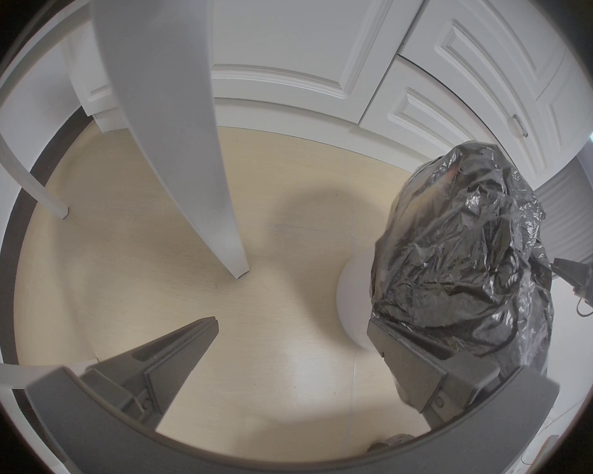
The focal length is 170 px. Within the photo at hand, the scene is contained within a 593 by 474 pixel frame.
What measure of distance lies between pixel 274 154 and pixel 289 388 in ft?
1.441

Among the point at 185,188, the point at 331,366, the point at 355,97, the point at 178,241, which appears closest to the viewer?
the point at 185,188

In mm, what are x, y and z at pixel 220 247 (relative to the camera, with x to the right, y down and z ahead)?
(-56, 8, 117)

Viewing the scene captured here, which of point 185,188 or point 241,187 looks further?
point 241,187

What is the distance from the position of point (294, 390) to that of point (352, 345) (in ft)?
0.380

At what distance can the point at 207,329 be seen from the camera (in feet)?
0.263

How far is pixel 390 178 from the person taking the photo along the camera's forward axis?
41.4 centimetres

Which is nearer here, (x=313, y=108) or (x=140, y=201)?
(x=140, y=201)

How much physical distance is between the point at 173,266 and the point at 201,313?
8.8 cm

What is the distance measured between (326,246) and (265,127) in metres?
0.321

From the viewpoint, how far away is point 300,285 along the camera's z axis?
0.849ft

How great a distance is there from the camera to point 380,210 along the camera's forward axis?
36.1 centimetres

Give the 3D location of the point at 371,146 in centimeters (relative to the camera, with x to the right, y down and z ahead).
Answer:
(20.0, -24.0, 38.9)

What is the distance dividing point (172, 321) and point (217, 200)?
23.8cm

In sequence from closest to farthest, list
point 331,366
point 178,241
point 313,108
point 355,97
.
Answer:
1. point 331,366
2. point 178,241
3. point 355,97
4. point 313,108

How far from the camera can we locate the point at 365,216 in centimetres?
34.2

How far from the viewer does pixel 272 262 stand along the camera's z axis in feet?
0.861

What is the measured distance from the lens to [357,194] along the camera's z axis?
0.361m

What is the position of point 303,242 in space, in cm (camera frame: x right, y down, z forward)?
(1.2, 1.0, 28.7)

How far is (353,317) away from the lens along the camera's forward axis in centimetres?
22.0

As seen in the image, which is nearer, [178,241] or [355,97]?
[178,241]

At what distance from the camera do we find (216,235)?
99 mm

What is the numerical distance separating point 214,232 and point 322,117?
1.226ft
